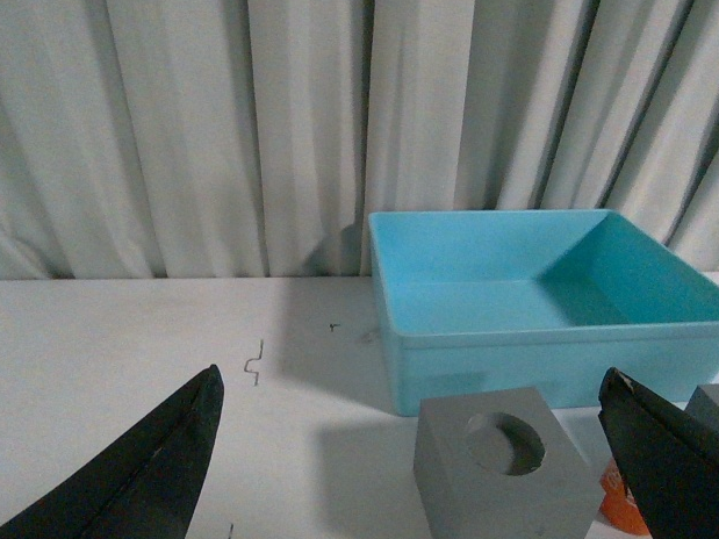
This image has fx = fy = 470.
The round-recess cube at (498, 471) — depth in m? Digits only. 0.288
More than 0.29 m between the camera and the spot at pixel (451, 180)? Yes
Based on this photo, what's the distance between the spot at pixel (14, 265) and the round-recess cube at (498, 471) in m? Digits only. 0.620
The spot at pixel (356, 517) — depth in m? Digits only. 0.338
What depth does the camera see the spot at pixel (30, 51) at in m? Digits only. 0.450
Depth estimate for the spot at pixel (44, 232), please. In m, please. Digits only. 0.579
Estimate, in the real 3D scene, the distance from the spot at pixel (44, 232) to the spot at pixel (272, 188). In m, please. Digits only. 0.301
